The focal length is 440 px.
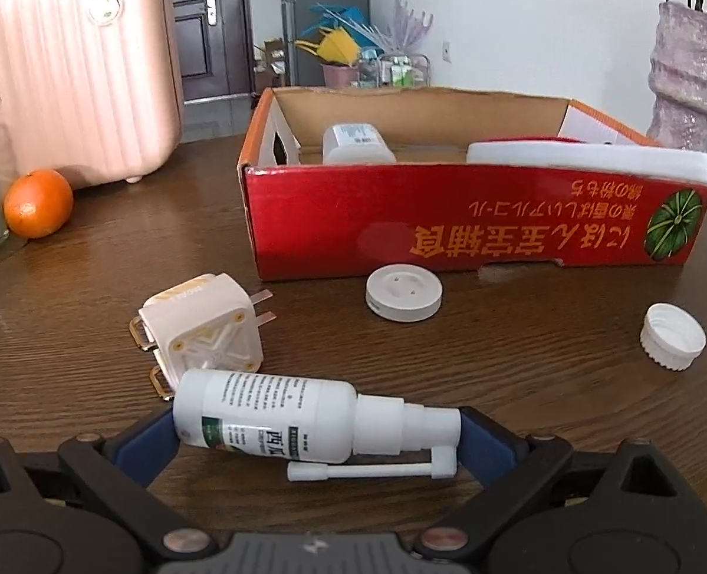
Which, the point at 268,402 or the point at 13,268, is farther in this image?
the point at 13,268

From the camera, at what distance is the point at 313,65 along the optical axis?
2599mm

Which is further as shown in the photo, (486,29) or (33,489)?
(486,29)

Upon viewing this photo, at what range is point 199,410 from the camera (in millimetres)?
128

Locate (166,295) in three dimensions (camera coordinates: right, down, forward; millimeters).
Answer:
(-79, 3, 176)

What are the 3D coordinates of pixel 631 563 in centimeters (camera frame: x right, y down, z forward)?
(4.2, 3.9, 4.5)

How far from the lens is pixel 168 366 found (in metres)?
0.160

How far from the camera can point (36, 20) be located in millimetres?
249

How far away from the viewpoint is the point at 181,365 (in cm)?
16.3

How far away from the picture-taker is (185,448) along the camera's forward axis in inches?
6.22

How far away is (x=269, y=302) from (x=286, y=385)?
0.345 feet

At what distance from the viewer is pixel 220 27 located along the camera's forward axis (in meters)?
3.740

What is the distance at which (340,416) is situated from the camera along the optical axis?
12.8cm

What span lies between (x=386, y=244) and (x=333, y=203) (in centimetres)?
3.9

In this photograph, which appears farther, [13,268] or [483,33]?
[483,33]

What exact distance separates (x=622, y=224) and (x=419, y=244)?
14.1cm

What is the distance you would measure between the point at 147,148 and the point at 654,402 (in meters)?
0.424

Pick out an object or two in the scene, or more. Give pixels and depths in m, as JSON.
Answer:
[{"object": "white spray bottle", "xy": [285, 421], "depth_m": 0.127}]
